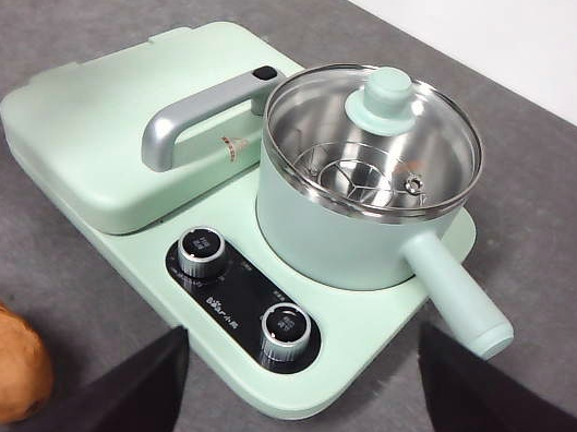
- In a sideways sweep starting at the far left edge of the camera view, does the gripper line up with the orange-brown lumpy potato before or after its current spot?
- before
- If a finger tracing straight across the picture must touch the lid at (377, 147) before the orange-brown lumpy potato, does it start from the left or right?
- right
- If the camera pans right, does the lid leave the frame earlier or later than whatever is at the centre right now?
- later
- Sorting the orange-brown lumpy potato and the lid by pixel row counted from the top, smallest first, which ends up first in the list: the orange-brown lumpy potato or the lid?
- the lid
